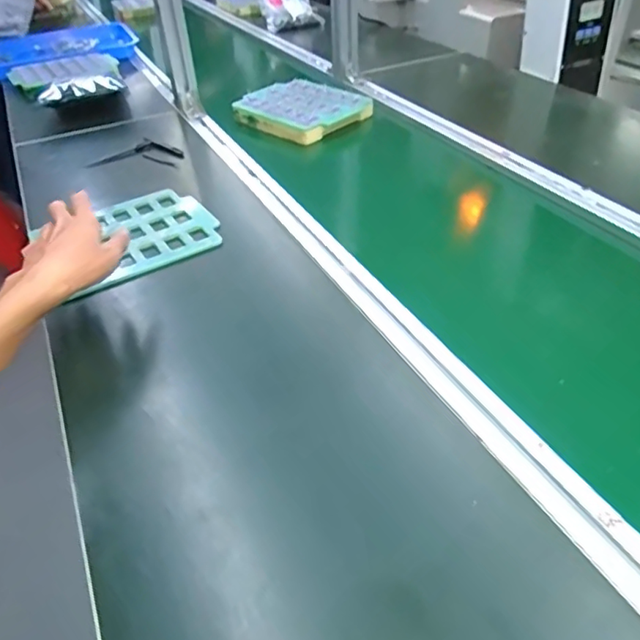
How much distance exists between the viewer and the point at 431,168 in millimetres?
1683

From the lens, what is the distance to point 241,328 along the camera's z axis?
0.611m

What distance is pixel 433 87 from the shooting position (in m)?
1.489

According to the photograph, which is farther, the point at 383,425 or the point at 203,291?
the point at 203,291

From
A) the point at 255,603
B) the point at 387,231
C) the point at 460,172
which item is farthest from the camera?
the point at 387,231

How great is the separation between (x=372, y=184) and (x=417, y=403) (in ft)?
4.517

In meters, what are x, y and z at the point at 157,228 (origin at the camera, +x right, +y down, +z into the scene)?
(-0.211, -0.118, 0.715)

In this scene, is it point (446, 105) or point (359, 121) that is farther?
point (446, 105)

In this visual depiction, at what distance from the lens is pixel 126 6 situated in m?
1.809

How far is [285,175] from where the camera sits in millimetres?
1048

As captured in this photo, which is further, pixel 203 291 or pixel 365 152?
pixel 365 152

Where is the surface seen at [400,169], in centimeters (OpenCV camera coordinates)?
(25.4, -47.7, 174.5)

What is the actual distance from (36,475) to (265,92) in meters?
0.861

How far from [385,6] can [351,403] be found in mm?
1323

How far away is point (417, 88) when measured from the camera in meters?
1.518

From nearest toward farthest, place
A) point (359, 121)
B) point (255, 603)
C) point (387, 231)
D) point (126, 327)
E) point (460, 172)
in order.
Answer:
point (255, 603) < point (126, 327) < point (359, 121) < point (460, 172) < point (387, 231)

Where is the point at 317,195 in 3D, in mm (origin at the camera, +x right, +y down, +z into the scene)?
(-5, -249, 1106)

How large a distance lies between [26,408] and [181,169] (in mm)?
555

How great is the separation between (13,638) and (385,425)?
0.940 m

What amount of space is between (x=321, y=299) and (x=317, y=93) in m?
0.579

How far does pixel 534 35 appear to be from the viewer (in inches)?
42.69

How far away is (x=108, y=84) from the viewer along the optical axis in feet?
3.333

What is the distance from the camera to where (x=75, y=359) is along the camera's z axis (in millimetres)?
554
